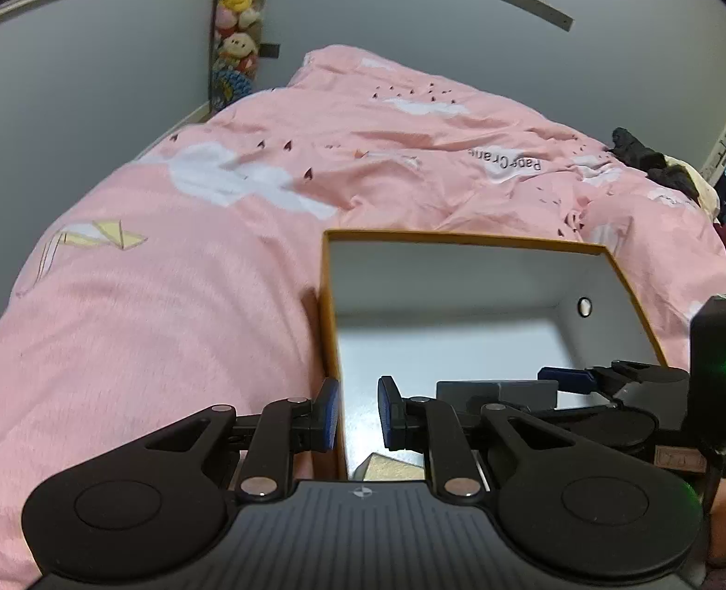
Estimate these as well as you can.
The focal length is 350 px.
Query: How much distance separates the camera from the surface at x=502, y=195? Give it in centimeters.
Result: 46.3cm
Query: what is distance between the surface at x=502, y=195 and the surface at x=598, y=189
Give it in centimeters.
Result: 36.0cm
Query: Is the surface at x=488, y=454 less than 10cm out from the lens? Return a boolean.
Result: true
